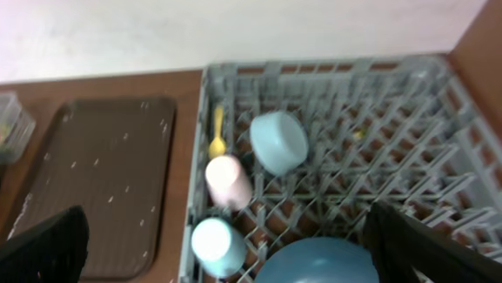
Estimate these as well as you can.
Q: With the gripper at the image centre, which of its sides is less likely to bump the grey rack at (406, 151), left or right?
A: Left
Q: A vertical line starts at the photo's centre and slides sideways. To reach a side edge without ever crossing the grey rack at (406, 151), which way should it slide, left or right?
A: Left
